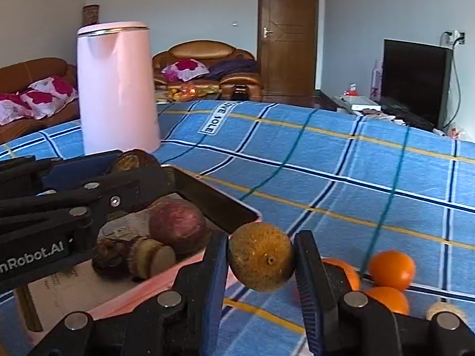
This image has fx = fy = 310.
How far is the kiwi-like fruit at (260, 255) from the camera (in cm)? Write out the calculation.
Actual size ≈ 2.6 cm
Edge pixels: (260, 221), (260, 291)
Size in pixels = 291 − 221 = 70 px
Distance = focal length × actual size ÷ size in pixels = 310 × 2.6 ÷ 70 = 11.5 cm
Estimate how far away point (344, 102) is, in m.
2.28
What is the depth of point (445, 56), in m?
1.29
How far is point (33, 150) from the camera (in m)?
0.43
